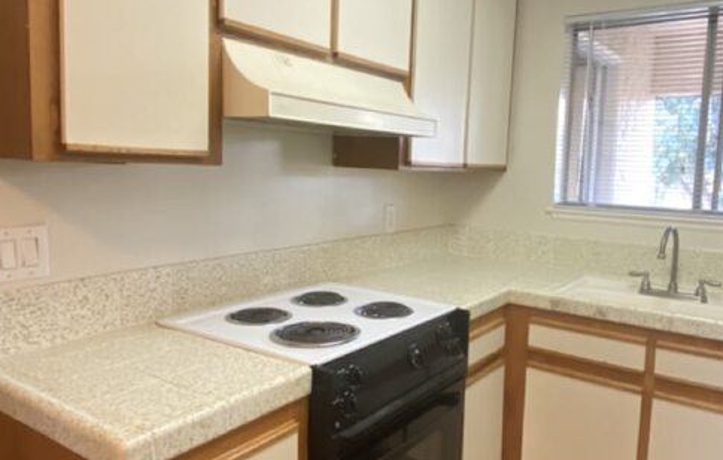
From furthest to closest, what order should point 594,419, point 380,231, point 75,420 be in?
1. point 380,231
2. point 594,419
3. point 75,420

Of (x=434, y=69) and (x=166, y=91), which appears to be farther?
(x=434, y=69)

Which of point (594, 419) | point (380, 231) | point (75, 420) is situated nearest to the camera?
point (75, 420)

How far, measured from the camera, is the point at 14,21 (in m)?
1.09

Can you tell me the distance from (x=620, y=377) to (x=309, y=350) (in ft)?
3.86

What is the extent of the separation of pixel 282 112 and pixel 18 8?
52 centimetres

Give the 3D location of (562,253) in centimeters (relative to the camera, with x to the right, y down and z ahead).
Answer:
(94, 11, 255)

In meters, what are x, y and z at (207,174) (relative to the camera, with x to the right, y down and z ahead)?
(-0.46, -0.17, 1.73)

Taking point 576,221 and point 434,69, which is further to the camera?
point 576,221

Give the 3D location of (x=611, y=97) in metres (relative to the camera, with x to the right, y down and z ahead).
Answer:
(1.13, -0.60, 2.46)

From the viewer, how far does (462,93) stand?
230 centimetres

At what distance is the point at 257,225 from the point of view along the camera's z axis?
1.90m

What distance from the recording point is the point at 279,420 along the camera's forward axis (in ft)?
3.98

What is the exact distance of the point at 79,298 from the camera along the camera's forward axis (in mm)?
1439

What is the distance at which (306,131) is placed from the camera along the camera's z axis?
6.67 ft

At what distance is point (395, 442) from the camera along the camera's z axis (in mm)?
1477

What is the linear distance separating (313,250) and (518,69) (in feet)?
4.47

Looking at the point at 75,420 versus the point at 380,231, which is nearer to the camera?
the point at 75,420

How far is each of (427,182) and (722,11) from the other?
140cm

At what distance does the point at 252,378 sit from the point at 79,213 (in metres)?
0.63

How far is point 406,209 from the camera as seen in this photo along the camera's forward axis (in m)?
2.57

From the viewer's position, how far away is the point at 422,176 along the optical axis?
264cm

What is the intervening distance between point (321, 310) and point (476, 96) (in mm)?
1207
